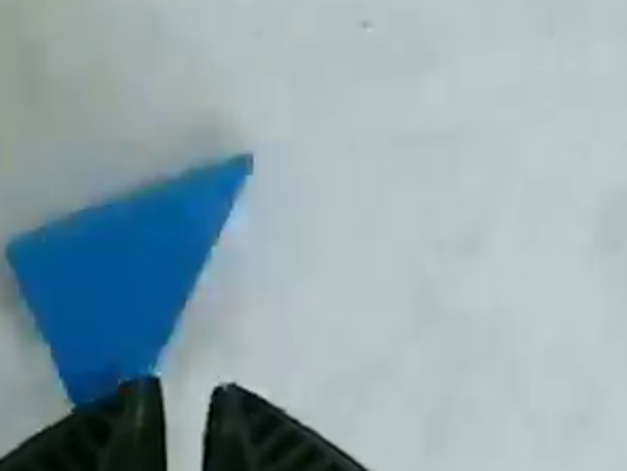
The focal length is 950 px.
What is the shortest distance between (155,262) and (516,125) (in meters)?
0.050

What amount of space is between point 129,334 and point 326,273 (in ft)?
0.092

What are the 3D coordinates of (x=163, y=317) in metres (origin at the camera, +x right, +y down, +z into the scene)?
(-0.020, 0.011, 0.124)

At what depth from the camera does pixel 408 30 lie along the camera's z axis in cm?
12.4

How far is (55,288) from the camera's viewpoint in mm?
121

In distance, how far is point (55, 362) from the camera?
0.404ft

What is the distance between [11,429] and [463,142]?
0.075 m

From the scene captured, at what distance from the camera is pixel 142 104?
12.4 centimetres

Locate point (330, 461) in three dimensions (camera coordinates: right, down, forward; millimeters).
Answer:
(2, 26, 108)

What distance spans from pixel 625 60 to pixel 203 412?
0.073m

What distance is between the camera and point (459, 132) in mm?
128

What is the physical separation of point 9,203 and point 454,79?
0.061 metres

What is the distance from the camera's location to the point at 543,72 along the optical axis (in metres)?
0.127

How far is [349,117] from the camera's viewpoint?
0.126 m

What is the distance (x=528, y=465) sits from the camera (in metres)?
0.141

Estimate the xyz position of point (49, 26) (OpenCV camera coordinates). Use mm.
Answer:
(-34, -27, 120)

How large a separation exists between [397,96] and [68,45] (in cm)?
4.3

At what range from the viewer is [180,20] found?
121 millimetres
